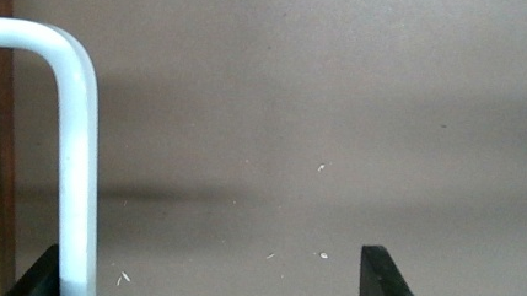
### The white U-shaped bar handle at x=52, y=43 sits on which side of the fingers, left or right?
left

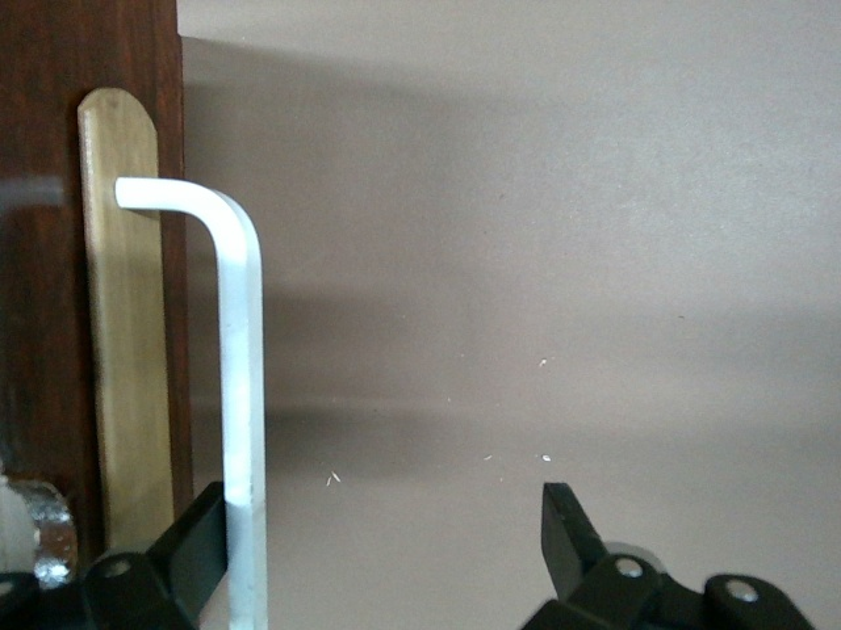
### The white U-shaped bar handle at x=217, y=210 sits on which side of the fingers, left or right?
left

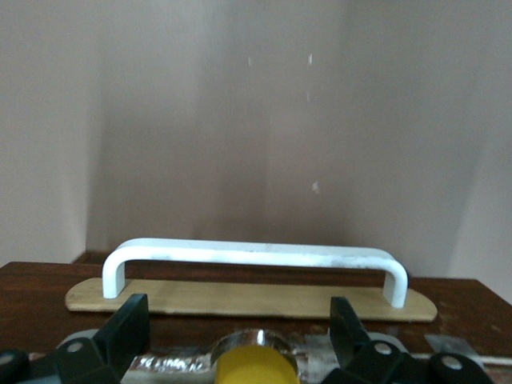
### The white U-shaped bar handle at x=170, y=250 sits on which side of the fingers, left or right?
left

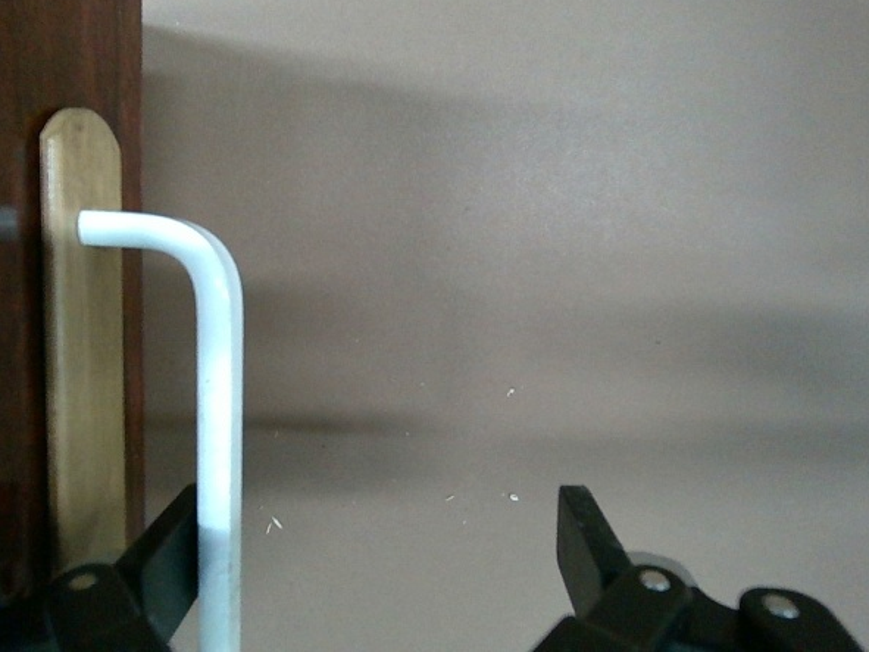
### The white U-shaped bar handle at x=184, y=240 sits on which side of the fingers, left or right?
left

